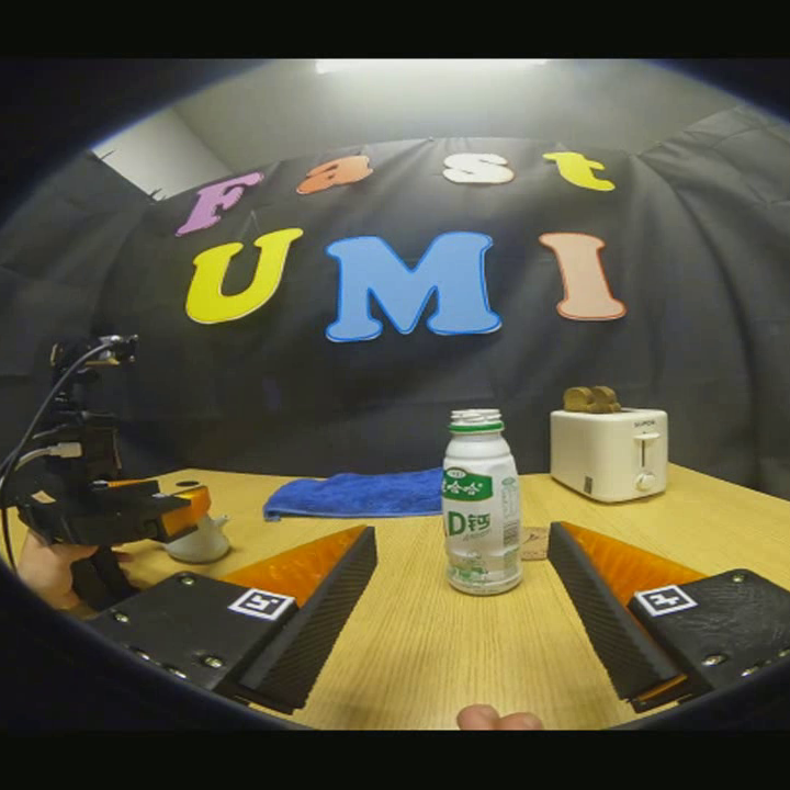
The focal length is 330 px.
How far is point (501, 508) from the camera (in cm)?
23.3
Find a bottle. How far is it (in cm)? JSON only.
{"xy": [481, 503], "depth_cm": 23.1}
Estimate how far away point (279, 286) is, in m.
0.621
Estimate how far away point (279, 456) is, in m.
0.682
